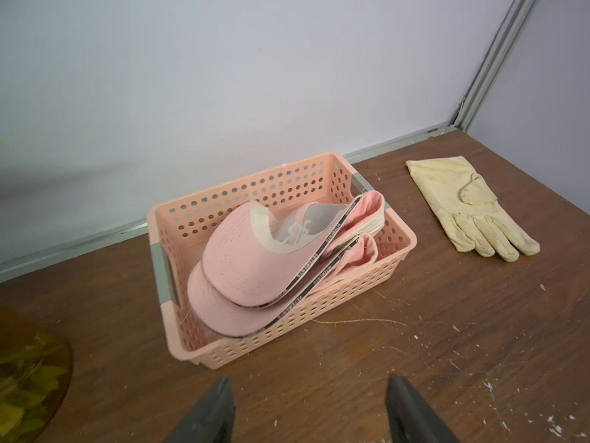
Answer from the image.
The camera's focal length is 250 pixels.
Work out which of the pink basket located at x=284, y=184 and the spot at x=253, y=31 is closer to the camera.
the spot at x=253, y=31
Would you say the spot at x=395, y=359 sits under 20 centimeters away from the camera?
no
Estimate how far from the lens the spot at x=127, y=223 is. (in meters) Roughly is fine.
0.43 meters
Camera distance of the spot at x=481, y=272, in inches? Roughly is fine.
15 inches
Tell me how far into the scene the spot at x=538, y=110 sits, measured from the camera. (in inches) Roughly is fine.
20 inches
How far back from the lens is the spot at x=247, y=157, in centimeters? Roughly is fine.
46 centimeters
